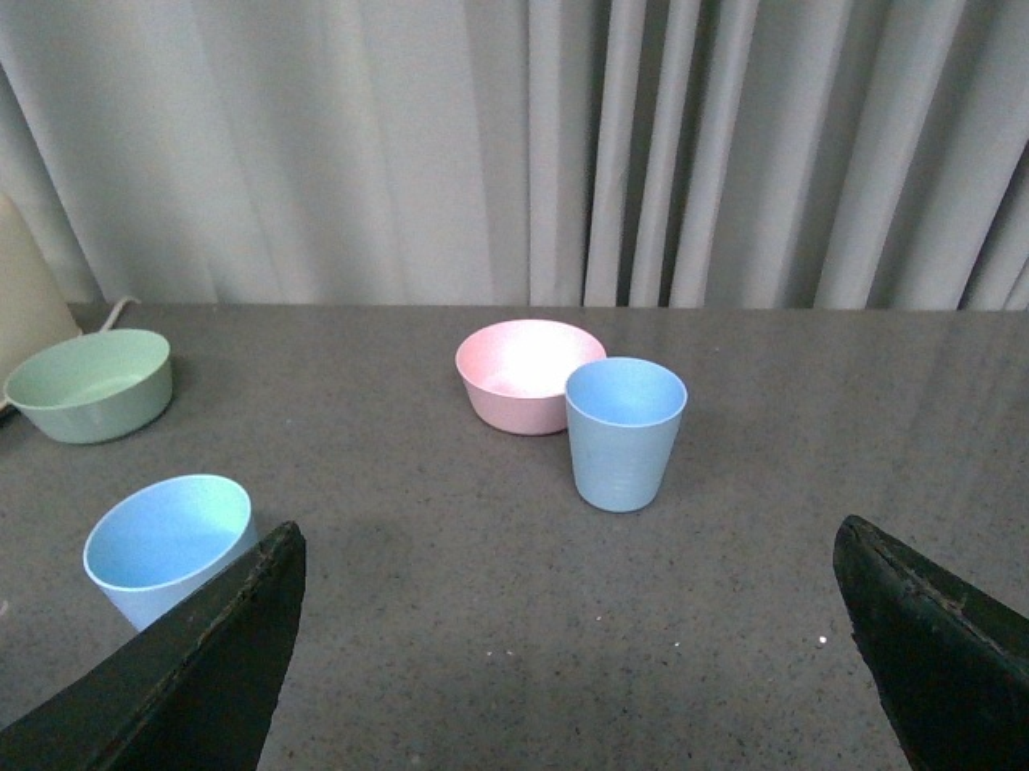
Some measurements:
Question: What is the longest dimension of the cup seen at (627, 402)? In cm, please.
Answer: 10.2

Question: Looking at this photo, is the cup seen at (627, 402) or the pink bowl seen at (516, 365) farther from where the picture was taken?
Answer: pink bowl

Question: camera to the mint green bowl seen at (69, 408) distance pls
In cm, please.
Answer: 46.6

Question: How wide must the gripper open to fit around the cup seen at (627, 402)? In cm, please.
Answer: 6.6

